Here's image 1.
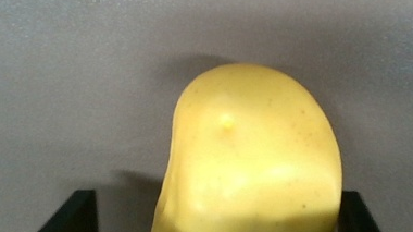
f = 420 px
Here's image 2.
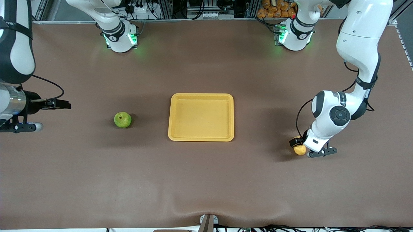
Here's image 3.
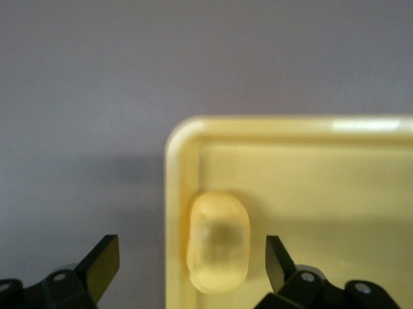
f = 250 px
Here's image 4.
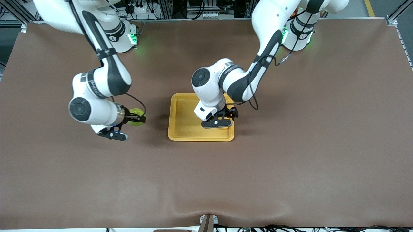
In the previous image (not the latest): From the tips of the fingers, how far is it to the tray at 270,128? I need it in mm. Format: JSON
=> {"value_mm": 126}
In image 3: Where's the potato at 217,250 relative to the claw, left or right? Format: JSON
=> {"value": "right"}
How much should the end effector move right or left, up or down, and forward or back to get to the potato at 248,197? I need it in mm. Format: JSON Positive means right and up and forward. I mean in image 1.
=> {"right_mm": 11, "up_mm": 27, "forward_mm": -43}
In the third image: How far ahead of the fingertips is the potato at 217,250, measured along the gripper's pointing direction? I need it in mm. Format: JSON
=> {"value_mm": 66}
